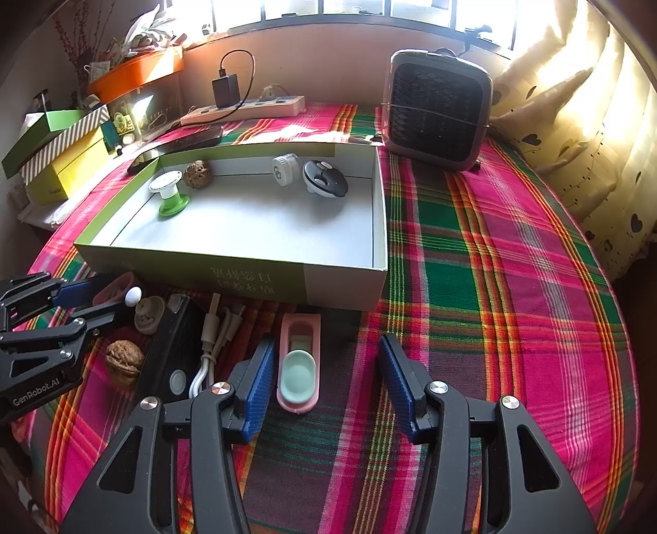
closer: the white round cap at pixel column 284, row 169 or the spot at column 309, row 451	spot at column 309, row 451
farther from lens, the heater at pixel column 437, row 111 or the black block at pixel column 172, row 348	heater
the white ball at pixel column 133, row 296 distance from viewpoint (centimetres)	10.8
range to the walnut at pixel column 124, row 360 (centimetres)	9.4
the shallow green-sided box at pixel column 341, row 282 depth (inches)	4.6
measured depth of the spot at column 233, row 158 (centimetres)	22.0
